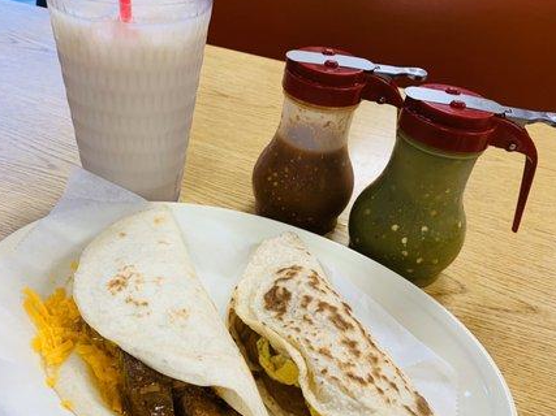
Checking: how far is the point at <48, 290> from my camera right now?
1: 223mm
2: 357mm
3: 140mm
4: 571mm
4: 571mm
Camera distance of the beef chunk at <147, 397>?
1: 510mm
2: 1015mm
1: 510mm
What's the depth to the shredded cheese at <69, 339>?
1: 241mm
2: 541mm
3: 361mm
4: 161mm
2: 541mm
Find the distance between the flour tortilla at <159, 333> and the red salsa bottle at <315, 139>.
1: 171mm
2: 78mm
1: 171mm
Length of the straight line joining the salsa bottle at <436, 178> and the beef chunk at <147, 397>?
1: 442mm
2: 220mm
2: 220mm
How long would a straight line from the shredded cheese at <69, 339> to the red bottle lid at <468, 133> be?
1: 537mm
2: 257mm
2: 257mm
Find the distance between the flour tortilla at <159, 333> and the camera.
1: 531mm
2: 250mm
1: 531mm
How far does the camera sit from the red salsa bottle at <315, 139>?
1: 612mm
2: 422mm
1: 612mm
